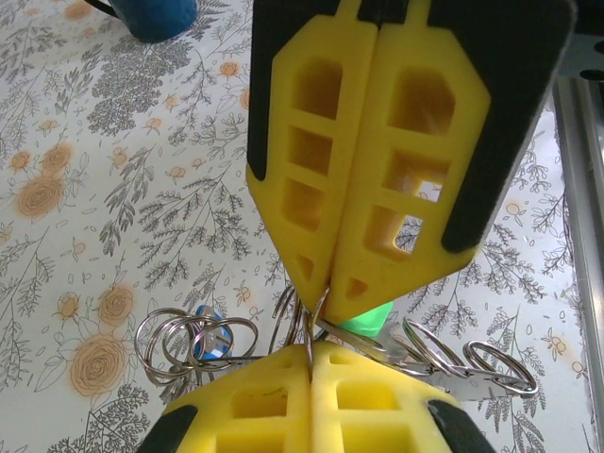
Prompt: The blue mug — how much sideways and how much up or down to line up? Roughly is fine.
Response: Left 16 centimeters; up 10 centimeters.

Prompt: How far off is the blue mug from whoever took this picture? Roughly is fine.
Response: 38 centimeters.

